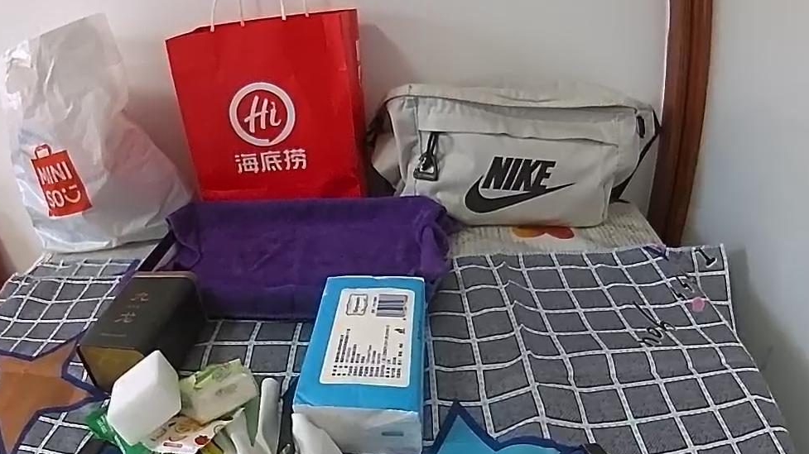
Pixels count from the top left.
Prompt: Can you estimate how wide the blue-and-white tissue pack located at (363, 368) actually is?
1. 90 mm
2. 46 mm
Response: 1

Prompt: Tell me the distance between the camera and the purple fabric tray located at (262, 260).
1. 613 mm
2. 942 mm
Response: 1

Prompt: ok so the white sponge block located at (142, 398) and the grey Nike pouch located at (501, 155), which one is further away from the camera in this shot
1. the grey Nike pouch
2. the white sponge block
Response: 1

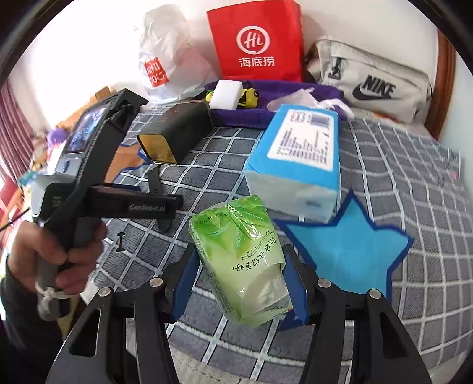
Prompt: Can you estimate how wide the green plastic packet located at (235, 237) actually is?
1. 25 mm
2. 47 mm
Response: 2

Prompt: Tell me the distance between the camera and the blue tissue box located at (293, 168).
1. 301 mm
2. 1099 mm
3. 575 mm
4. 157 mm
Response: 4

Prompt: ok so the white foam-like block located at (227, 94) and the green plastic packet located at (235, 237), which one is further away from the camera in this shot
1. the green plastic packet
2. the white foam-like block
Response: 2

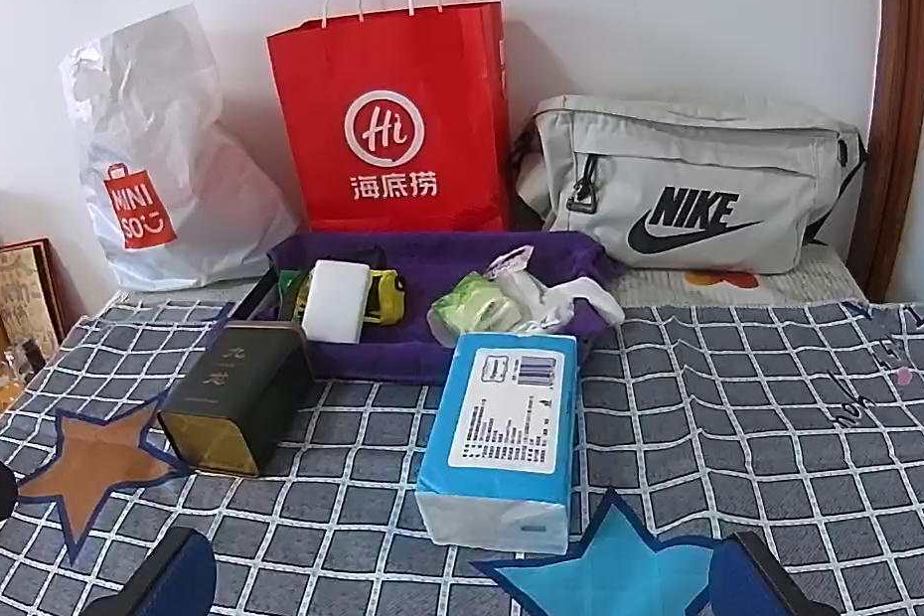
Prompt: Can you estimate how wide the blue tissue pack located at (498, 464) actually is?
1. 261 mm
2. 90 mm
3. 447 mm
4. 153 mm
Response: 2

Prompt: Tell me the distance between the camera and the blue star located at (619, 603).
1. 681 mm
2. 332 mm
Response: 2

Prompt: ok so the blue tissue pack located at (498, 464) and the purple tray located at (403, 352), which one is further away from the camera in this shot
1. the blue tissue pack
2. the purple tray
Response: 2

